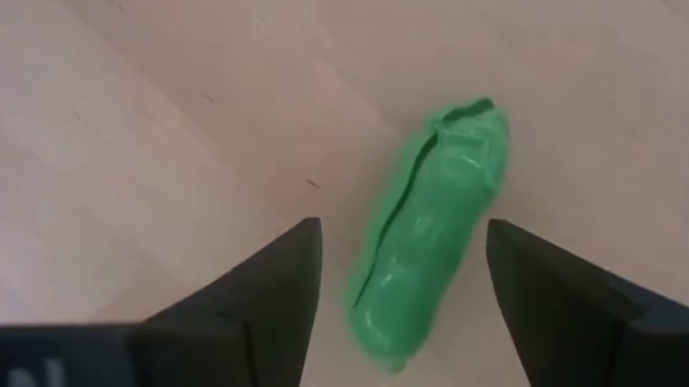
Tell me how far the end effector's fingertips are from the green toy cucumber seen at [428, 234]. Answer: 1.3 cm
